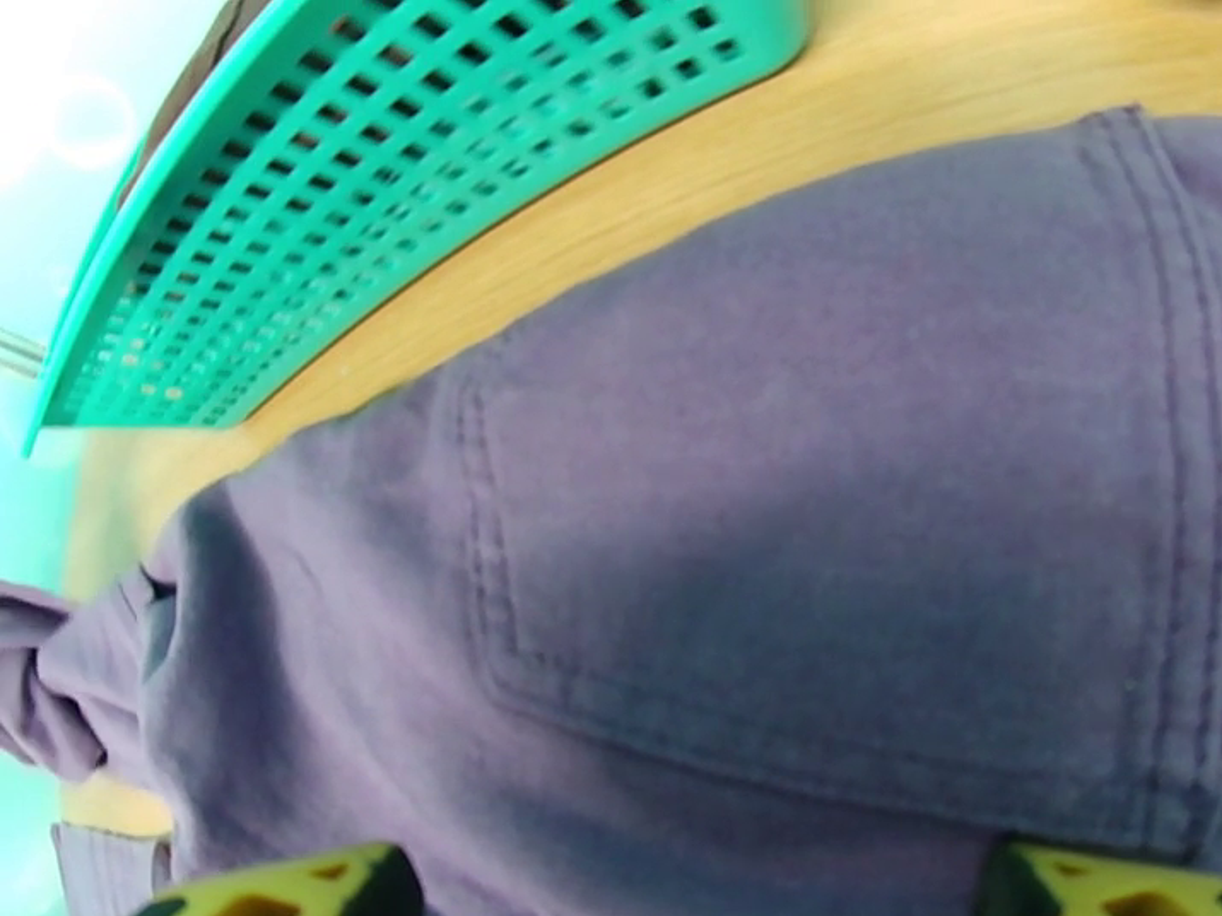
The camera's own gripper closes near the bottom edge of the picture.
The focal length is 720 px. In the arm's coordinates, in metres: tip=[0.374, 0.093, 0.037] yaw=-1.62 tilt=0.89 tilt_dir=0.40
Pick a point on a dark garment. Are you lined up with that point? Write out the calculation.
Dark garment: pixel (908, 522)
Where the gripper would land if it went straight down: (779, 868)
Error right in the image: about 0.025 m
Error up in the image: about 0.053 m
Image right, in the arm's axes = (cos(yaw), sin(yaw)) = (cos(-1.62), sin(-1.62)) = (-0.049, -0.999)
Image up, in the arm's axes = (-sin(yaw), cos(yaw)) = (0.999, -0.049)
Move = error right * image right + error up * image up = 0.025 * (-0.049, -0.999) + 0.053 * (0.999, -0.049) = (0.052, -0.028) m
Target = tip + move = (0.374, 0.093) + (0.052, -0.028) = (0.426, 0.065) m
Length of the move = sqrt(0.052^2 + (-0.028)^2) = 0.059 m
Lined up (within 0.02 m)? 0.059 >= 0.02, so no
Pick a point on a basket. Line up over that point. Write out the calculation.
Basket: pixel (363, 132)
Where the gripper would land if it went straight down: (779, 868)
Error right in the image: about -0.067 m
Error up in the image: about 0.147 m
Image right, in the arm's axes = (cos(yaw), sin(yaw)) = (cos(-1.62), sin(-1.62)) = (-0.049, -0.999)
Image up, in the arm's axes = (-sin(yaw), cos(yaw)) = (0.999, -0.049)
Move = error right * image right + error up * image up = -0.067 * (-0.049, -0.999) + 0.147 * (0.999, -0.049) = (0.150, 0.060) m
Target = tip + move = (0.374, 0.093) + (0.150, 0.060) = (0.524, 0.153) m
Length of the move = sqrt(0.150^2 + 0.060^2) = 0.162 m
Lined up before moving (within 0.02 m)? 0.162 >= 0.02, so no
